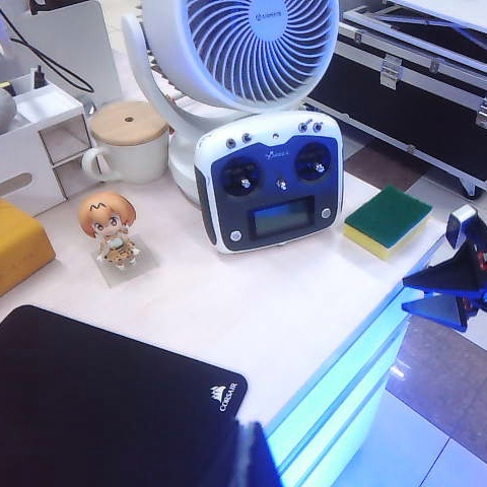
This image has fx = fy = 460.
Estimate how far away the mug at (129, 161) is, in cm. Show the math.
True size ≈ 11.1 cm
Endpoints: (82, 169), (166, 155)
Size in pixels = √((166 − 82)² + (169 − 155)²) = 85 px
Depth = focal length × true size / size in pixels = 460 × 11.1 / 85 = 60.1 cm
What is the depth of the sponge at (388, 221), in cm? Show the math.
True size ≈ 7.5 cm
Endpoints: (369, 200), (406, 241)
Size in pixels = √((406 − 369)² + (241 − 200)²) = 55 px
Depth = focal length × true size / size in pixels = 460 × 7.5 / 55 = 62.7 cm
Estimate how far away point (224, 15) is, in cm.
45.3
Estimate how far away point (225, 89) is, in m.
0.49
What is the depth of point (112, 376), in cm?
45.2
